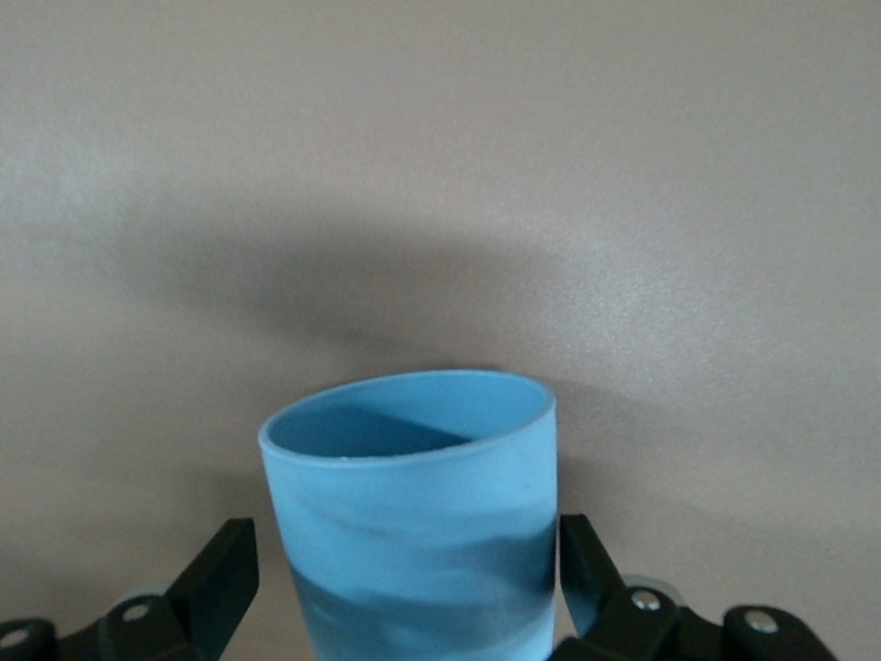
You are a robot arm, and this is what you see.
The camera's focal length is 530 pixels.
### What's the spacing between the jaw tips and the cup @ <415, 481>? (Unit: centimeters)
6.1 centimeters.

